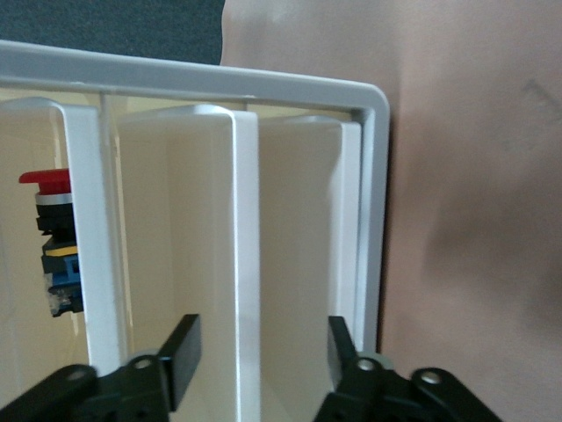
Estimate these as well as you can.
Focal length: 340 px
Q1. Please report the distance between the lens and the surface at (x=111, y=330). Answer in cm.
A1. The range from the camera to the surface at (x=111, y=330) is 15 centimetres.

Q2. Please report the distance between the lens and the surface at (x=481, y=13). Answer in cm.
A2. The range from the camera to the surface at (x=481, y=13) is 15 centimetres.

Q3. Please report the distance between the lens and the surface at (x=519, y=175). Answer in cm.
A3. The range from the camera to the surface at (x=519, y=175) is 13 centimetres.

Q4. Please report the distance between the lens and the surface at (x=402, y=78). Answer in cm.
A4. The range from the camera to the surface at (x=402, y=78) is 19 centimetres.

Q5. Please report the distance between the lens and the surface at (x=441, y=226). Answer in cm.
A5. The range from the camera to the surface at (x=441, y=226) is 17 centimetres.

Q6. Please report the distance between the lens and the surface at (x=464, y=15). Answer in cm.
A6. The range from the camera to the surface at (x=464, y=15) is 15 centimetres.

